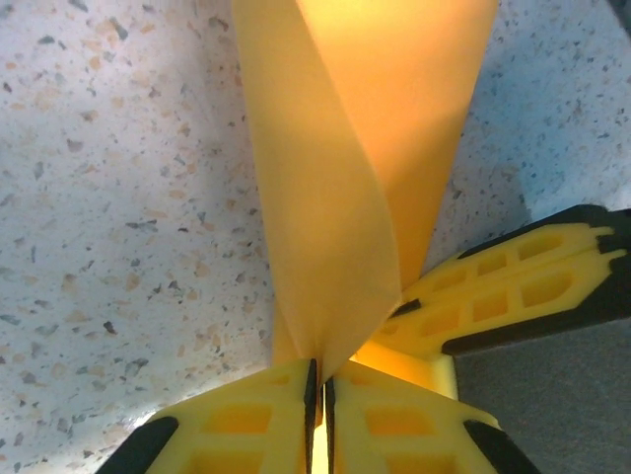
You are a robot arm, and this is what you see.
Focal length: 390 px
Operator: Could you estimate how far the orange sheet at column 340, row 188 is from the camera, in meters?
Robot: Around 0.103 m
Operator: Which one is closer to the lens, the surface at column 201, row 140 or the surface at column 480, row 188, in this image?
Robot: The surface at column 201, row 140
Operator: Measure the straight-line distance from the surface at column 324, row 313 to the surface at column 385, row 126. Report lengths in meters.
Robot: Around 0.053 m
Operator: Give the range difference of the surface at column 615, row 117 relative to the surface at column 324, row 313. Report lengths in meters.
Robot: Around 0.034 m
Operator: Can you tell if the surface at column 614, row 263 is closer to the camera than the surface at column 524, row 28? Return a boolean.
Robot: True
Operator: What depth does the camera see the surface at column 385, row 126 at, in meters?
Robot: Around 0.105 m
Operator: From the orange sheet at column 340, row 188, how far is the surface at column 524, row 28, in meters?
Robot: Around 0.080 m
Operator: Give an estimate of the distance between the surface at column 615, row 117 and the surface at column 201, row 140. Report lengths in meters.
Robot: Around 0.143 m
